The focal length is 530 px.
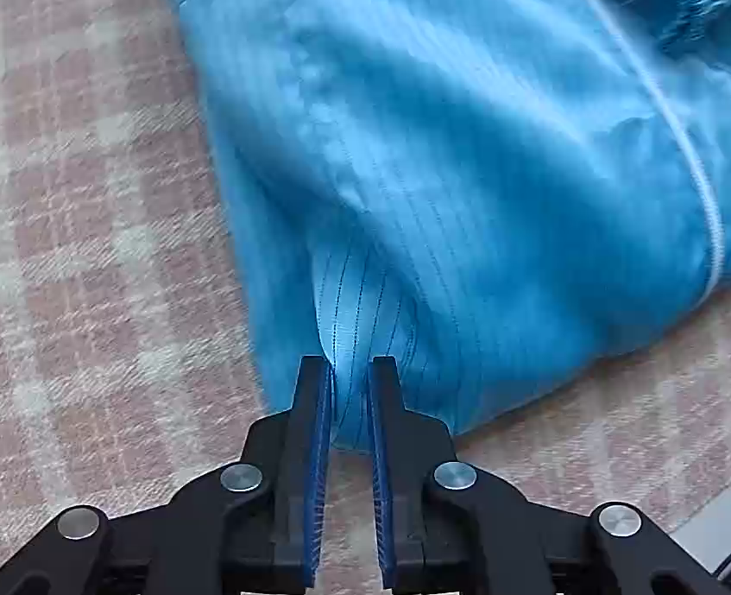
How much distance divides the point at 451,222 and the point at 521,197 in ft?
0.070

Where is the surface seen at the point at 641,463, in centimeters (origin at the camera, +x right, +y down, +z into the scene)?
(11.7, 7.4, 19.8)

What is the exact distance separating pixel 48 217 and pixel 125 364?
0.051 m

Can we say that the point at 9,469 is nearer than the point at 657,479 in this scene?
Yes

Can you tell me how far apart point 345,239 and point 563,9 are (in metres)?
0.106

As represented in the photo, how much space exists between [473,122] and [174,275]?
9.6 centimetres

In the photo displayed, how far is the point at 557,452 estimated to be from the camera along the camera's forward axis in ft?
0.609

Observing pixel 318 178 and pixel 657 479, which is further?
pixel 657 479

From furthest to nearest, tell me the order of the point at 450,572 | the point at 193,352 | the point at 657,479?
the point at 657,479 → the point at 193,352 → the point at 450,572

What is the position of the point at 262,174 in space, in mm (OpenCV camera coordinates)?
(-27, -32, 135)

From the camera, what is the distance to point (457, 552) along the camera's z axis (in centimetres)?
7.1

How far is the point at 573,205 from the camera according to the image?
0.133 meters

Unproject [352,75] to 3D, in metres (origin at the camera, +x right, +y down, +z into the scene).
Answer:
(-0.003, -0.053, 0.119)

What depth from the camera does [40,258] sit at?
14.0 cm

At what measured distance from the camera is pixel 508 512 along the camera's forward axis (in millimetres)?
73

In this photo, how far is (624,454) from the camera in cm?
19.5

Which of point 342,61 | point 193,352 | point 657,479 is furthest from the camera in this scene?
point 657,479

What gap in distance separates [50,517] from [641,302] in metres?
0.195

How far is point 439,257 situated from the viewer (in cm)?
12.4

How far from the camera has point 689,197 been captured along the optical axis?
0.148m

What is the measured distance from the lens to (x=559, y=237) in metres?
0.136

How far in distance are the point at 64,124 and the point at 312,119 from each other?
0.088 m
